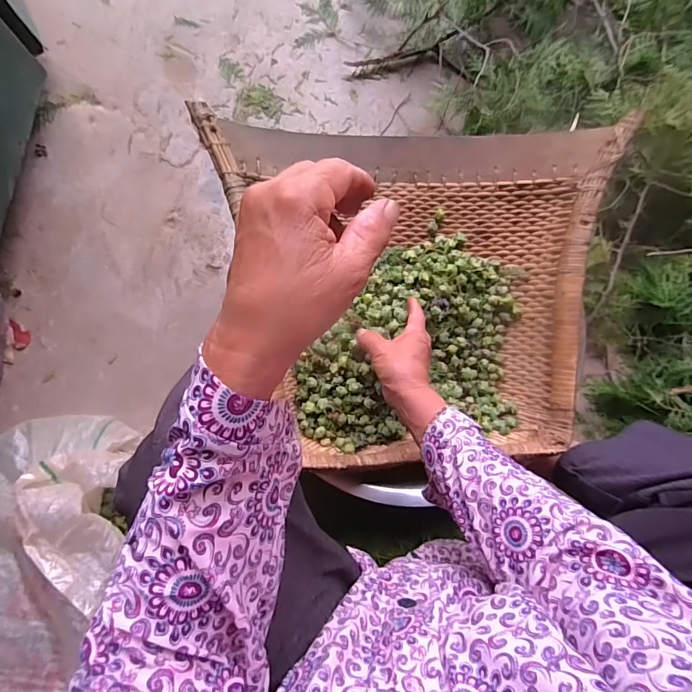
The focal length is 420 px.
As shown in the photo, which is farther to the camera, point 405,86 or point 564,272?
point 405,86

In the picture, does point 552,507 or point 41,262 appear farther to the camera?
point 41,262

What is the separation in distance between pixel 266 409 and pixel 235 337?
4.2cm

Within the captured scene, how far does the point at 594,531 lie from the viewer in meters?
0.30

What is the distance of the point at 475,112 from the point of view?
64.6 centimetres

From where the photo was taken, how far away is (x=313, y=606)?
0.34 metres

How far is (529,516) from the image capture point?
321 millimetres

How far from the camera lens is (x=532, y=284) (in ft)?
1.92

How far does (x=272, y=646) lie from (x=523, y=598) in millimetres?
181

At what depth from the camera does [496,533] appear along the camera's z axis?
13.11 inches

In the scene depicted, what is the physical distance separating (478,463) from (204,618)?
0.24 metres

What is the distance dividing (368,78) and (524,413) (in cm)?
62.7

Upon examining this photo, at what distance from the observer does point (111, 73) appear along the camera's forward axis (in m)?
0.71

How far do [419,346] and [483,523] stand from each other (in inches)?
7.37

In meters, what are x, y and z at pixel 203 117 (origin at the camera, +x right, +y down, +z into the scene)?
(-0.160, -0.256, 0.473)

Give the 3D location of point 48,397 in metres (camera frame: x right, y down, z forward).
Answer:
(-0.468, 0.082, 0.664)

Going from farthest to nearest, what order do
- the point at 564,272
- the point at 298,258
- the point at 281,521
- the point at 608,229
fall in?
1. the point at 608,229
2. the point at 564,272
3. the point at 281,521
4. the point at 298,258

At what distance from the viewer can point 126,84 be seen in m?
0.71

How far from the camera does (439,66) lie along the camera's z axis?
0.75m

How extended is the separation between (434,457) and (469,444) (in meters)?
0.03

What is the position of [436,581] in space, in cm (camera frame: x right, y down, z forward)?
(7.5, 19.5, 34.9)

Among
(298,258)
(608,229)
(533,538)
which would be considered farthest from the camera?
(608,229)

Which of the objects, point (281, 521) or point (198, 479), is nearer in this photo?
point (198, 479)
